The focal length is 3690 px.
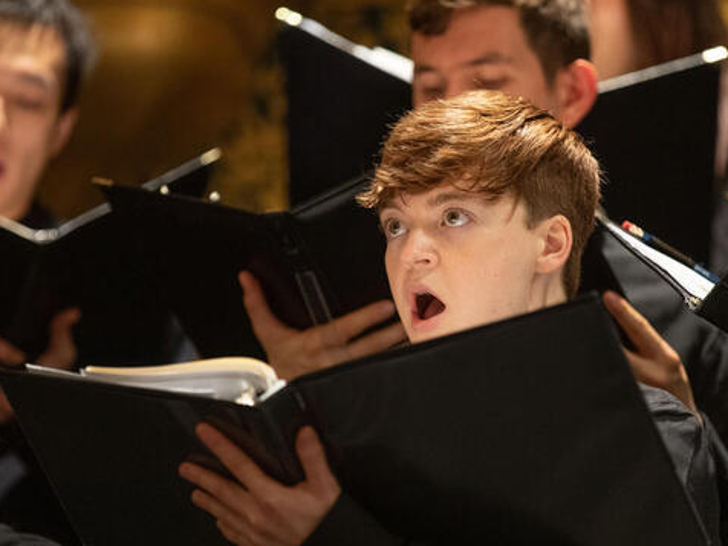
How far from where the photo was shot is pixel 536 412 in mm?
3093

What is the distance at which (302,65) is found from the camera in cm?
492

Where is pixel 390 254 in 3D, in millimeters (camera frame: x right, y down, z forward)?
(26, -18, 3598)

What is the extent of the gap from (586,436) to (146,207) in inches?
56.4

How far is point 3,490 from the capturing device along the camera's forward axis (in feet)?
16.9

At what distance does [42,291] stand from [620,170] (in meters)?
0.91

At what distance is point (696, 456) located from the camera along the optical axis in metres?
3.55

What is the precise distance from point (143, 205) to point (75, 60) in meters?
1.85

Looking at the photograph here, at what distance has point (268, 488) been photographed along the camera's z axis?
327cm

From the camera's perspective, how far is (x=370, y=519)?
3.26 m

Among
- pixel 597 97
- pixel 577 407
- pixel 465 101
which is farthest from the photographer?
pixel 597 97

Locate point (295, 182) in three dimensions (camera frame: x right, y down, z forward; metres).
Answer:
(-0.09, -0.12, 4.94)

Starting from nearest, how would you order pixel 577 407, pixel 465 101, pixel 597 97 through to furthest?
pixel 577 407 < pixel 465 101 < pixel 597 97

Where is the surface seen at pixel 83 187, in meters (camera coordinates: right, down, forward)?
(-0.55, -0.17, 7.21)

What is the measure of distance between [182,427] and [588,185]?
586 mm

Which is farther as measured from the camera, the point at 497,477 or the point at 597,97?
the point at 597,97

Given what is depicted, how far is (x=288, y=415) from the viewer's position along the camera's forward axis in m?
3.19

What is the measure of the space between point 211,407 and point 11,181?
2.68 m

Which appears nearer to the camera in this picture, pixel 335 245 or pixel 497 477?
pixel 497 477

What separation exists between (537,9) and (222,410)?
1607 mm

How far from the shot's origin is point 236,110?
7.45 meters

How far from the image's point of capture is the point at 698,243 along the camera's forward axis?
15.0ft

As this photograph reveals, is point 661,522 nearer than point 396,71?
Yes
